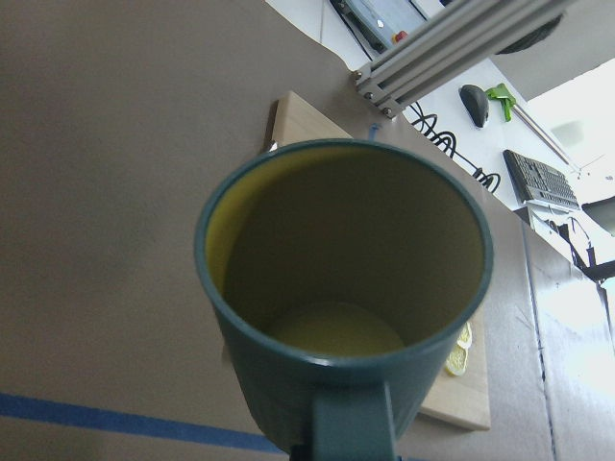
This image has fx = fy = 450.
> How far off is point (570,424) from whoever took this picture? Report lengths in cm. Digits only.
66.9
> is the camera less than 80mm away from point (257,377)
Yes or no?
no
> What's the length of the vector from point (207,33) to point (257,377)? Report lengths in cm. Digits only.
35.0
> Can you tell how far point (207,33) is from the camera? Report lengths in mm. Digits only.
382
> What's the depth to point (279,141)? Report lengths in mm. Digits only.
385
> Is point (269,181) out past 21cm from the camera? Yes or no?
no
